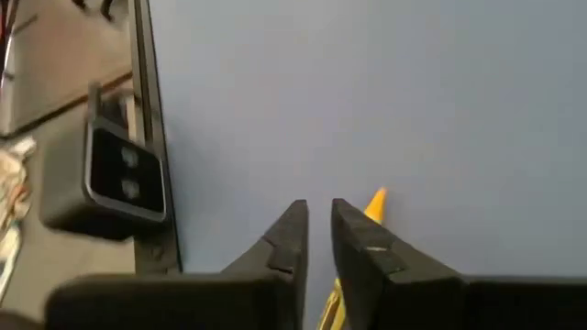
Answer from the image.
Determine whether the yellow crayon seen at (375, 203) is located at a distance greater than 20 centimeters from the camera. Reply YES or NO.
NO
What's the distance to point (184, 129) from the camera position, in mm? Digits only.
189
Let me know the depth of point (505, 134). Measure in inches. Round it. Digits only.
5
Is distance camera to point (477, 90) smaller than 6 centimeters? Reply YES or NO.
NO
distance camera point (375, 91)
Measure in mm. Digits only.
158
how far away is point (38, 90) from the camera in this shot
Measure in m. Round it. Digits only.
1.61
